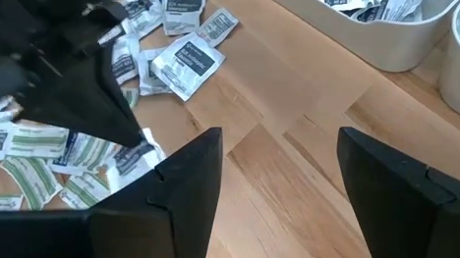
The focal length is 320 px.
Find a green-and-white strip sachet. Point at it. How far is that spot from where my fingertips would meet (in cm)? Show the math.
Where the fingertips would meet: at (284, 138), depth ≈ 10.9 cm
Green-and-white strip sachet: at (28, 172), depth ≈ 30.7 cm
Ahead = object depth − fingertip depth = 30.7 − 10.9 = 19.8 cm
Right of the fingertips ≈ -23.0 cm
Down from the fingertips ≈ 6.7 cm
Distance = √(ahead² + right² + down²) = √(19.8² + (-23.0)² + 6.7²) = 31.1 cm
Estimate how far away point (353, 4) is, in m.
0.26
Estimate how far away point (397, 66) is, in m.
0.23
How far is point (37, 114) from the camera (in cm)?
20.0
